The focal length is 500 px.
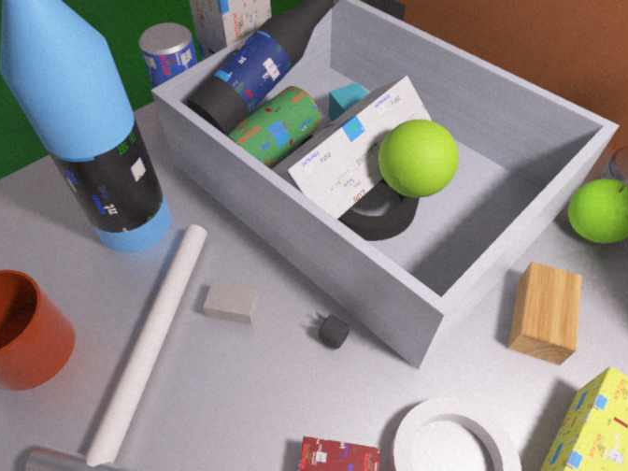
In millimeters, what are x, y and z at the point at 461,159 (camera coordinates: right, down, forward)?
(191, -99, 656)

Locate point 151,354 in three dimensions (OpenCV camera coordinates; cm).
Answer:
(-15.8, 11.6, 48.0)

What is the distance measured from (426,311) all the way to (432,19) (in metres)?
0.675

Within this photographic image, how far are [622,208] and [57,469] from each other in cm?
59.6

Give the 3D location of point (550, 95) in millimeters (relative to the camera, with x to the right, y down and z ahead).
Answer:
(256, -151, 549)

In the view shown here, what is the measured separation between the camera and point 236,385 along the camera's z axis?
0.483 meters

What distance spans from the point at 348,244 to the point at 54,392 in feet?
1.052

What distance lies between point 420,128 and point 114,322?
14.60 inches

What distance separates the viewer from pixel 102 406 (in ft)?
1.542

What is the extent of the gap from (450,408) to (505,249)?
0.149 m

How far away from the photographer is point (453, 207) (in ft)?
1.997

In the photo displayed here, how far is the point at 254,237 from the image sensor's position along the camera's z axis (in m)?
0.586

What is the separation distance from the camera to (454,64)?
0.605 meters

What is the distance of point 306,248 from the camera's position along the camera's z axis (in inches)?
20.05

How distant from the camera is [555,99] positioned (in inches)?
21.48

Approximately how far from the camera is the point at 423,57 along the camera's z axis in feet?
2.069

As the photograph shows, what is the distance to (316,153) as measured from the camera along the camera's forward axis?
1.640 feet

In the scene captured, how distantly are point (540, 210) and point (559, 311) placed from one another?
0.345 ft
